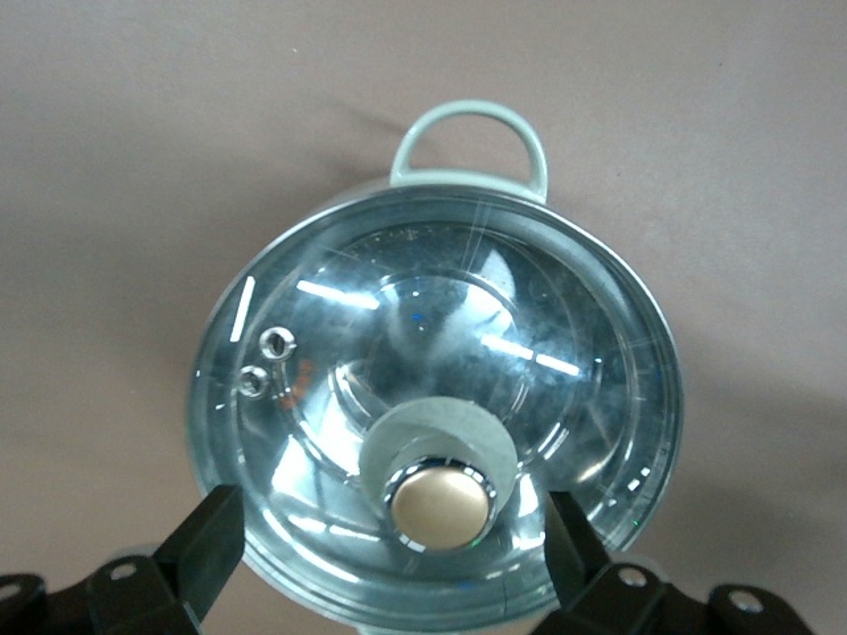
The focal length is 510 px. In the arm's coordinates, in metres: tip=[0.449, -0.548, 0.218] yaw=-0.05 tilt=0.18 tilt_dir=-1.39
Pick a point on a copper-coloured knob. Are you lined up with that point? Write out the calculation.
Copper-coloured knob: pixel (437, 503)
Where the gripper would land: (396, 467)
Error right in the picture ≈ 0.015 m
Error up in the picture ≈ -0.012 m
Picture right, in the arm's axes = (cos(yaw), sin(yaw)) = (cos(-0.05), sin(-0.05)) = (0.999, -0.050)
Picture up, in the arm's axes = (-sin(yaw), cos(yaw)) = (0.050, 0.999)
Move = error right · picture right + error up · picture up = 0.015 · (0.999, -0.050) + (-0.012) · (0.050, 0.999) = (0.014, -0.013) m
Goal = tip + move = (0.449, -0.548) + (0.014, -0.013) = (0.463, -0.561) m
Distance to move = √(0.014² + (-0.013)²) = 0.019 m
Lined up (within 0.02 m)? 0.019 < 0.02, so yes
